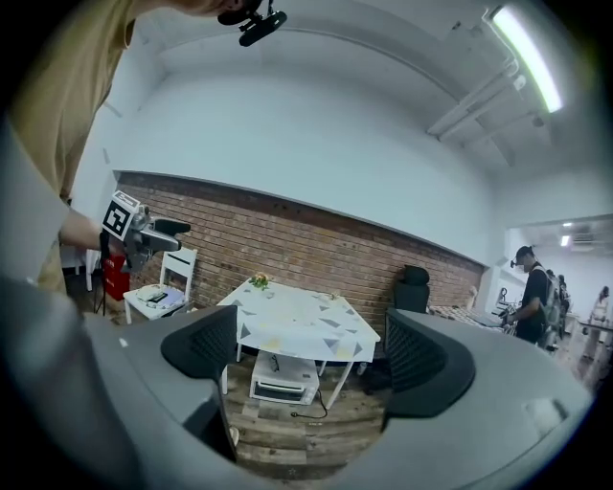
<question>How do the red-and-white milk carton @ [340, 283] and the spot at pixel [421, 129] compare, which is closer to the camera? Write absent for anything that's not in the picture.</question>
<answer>absent</answer>
<question>Estimate the camera's range to the spot at pixel [314, 123]. (Unit: cm) Roughly is fine.</question>
<answer>103</answer>
